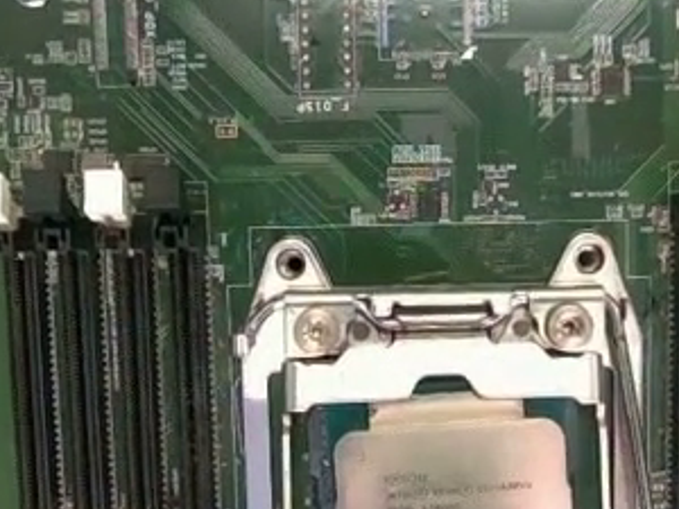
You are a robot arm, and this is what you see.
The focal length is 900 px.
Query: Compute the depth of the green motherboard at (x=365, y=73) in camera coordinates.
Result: 0.171 m
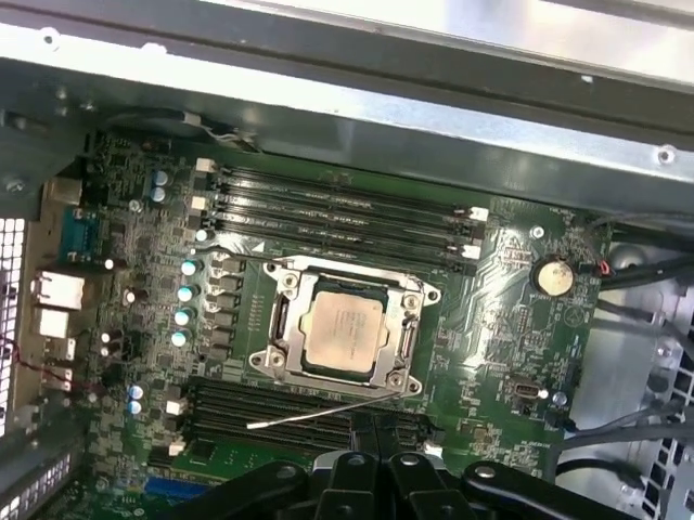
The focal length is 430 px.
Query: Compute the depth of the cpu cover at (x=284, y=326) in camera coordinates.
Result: 0.246 m
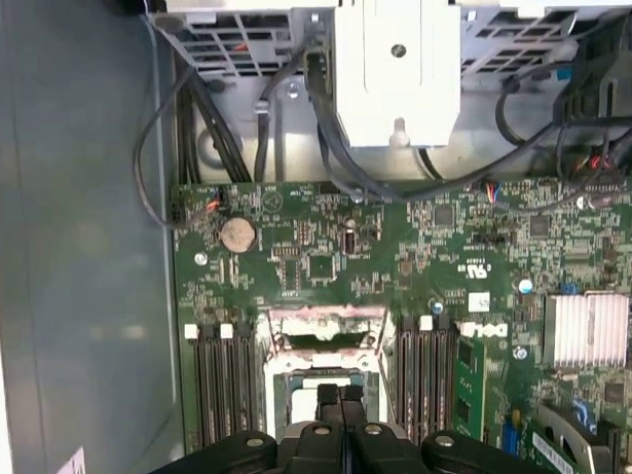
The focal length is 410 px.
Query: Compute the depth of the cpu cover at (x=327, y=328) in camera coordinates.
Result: 0.247 m
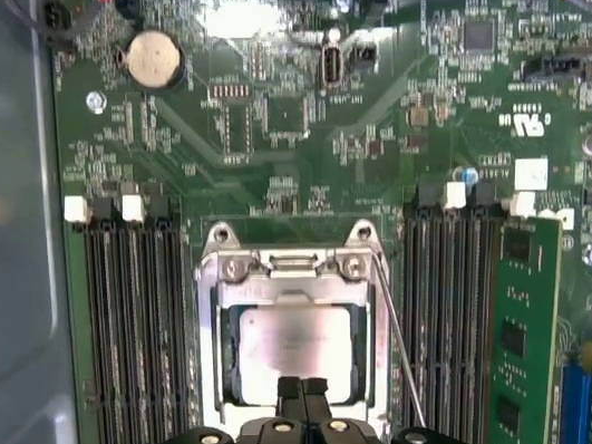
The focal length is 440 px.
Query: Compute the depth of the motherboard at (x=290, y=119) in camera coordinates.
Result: 0.170 m
